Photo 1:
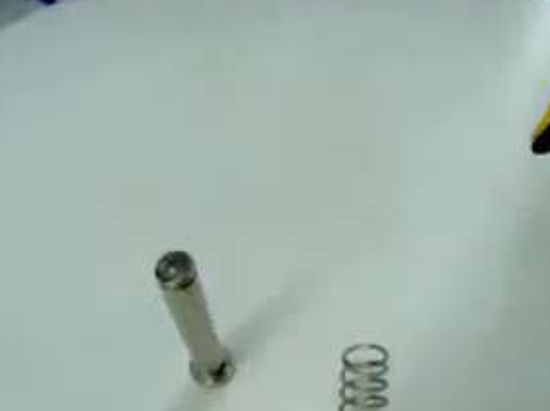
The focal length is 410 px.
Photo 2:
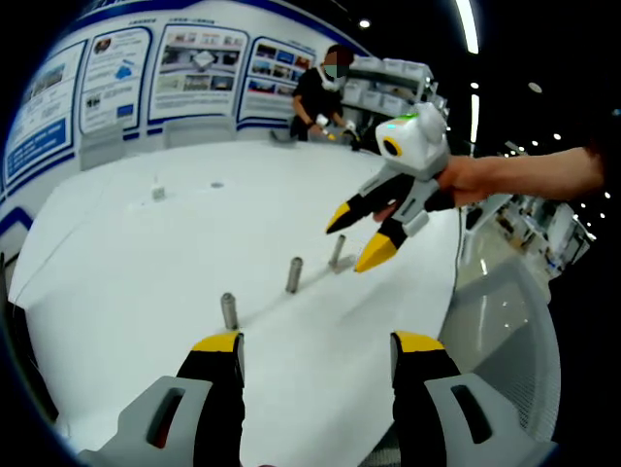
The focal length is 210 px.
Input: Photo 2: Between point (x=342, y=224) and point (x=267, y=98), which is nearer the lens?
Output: point (x=342, y=224)
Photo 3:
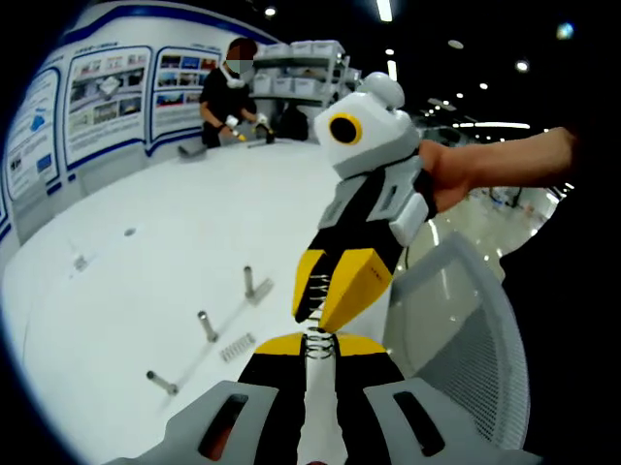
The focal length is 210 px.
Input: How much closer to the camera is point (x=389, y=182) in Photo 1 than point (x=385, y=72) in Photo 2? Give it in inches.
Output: 60.8
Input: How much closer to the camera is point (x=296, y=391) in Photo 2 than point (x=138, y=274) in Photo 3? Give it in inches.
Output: 4.4
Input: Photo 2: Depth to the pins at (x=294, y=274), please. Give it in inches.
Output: 10.2
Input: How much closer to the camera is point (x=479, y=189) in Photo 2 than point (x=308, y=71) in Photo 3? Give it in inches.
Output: 105.1
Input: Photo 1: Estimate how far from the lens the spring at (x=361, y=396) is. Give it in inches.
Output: 5.2
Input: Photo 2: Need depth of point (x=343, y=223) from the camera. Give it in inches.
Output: 11.0
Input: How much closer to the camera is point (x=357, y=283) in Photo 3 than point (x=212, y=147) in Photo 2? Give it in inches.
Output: 29.7
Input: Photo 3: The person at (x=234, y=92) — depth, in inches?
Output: 44.2
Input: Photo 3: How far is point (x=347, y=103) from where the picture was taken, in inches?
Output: 5.1
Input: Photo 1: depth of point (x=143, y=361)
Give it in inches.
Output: 5.9
